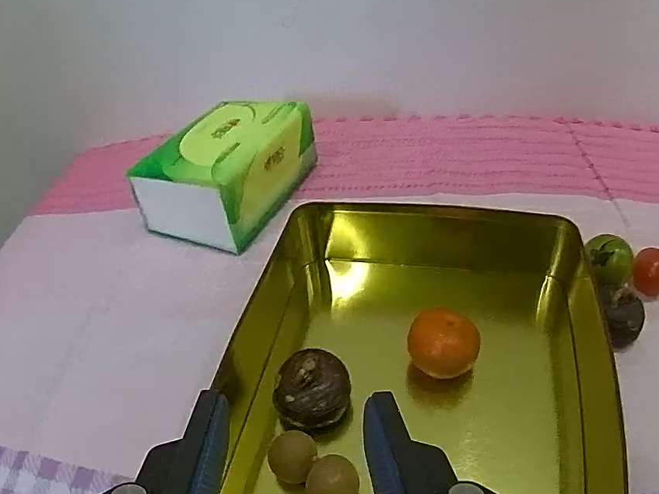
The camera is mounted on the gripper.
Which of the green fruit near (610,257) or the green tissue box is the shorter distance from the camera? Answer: the green fruit
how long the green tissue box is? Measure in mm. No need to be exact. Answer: 157 mm
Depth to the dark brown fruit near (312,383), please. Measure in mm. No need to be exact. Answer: 226 mm
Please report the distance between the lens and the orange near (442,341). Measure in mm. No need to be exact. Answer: 225 mm
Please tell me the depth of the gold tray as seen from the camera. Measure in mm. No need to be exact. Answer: 212 mm
